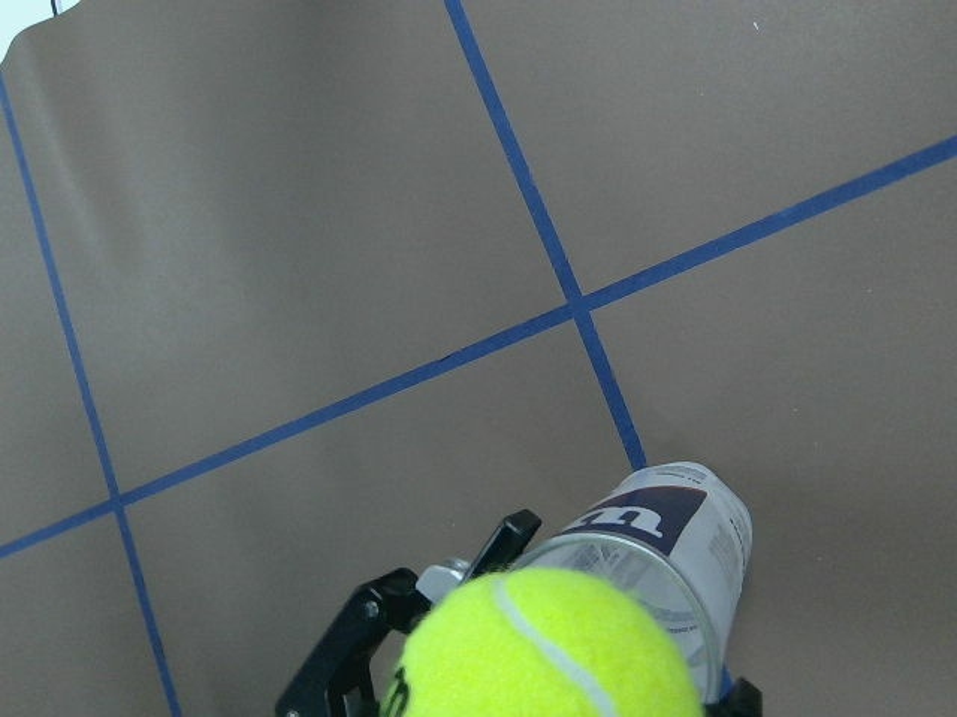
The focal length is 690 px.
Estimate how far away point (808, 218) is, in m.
0.374
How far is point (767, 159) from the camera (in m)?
0.382
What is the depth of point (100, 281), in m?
0.555
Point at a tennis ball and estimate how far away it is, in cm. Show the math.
Position in the image: (533, 641)
Edges: (405, 642), (673, 642)
Apparent span = 673 − 405 = 268 px
Actual span ≈ 5.3 cm
Depth = focal length × actual span ÷ apparent span = 690 × 5.3 ÷ 268 = 13.6 cm
